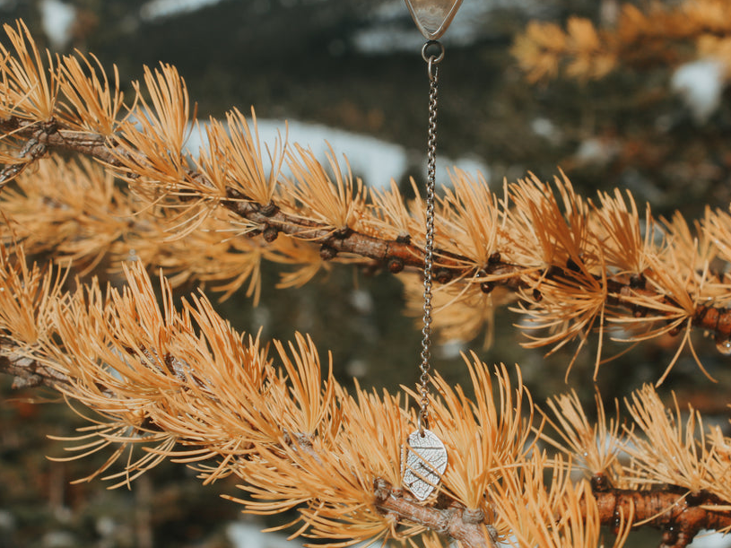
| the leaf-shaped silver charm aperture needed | 0.8 centimetres |
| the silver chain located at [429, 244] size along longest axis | 8.5 centimetres |
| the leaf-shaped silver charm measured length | 1.3 centimetres |
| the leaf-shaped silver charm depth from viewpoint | 13.9 centimetres |
